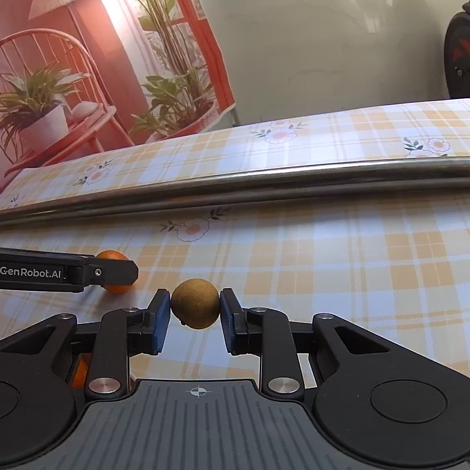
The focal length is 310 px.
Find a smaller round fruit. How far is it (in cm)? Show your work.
Position in the image: (193, 299)
Edges: (194, 278), (196, 328)
Span in the image = sqrt((196 - 194)^2 + (328 - 278)^2) = 50 px
Actual span: about 2.3 cm
Distance from the camera = focal length * actual span / span in the image = 310 * 2.3 / 50 = 14.3 cm
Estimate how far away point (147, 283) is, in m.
0.250
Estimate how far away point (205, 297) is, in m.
0.131
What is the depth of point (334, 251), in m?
0.206
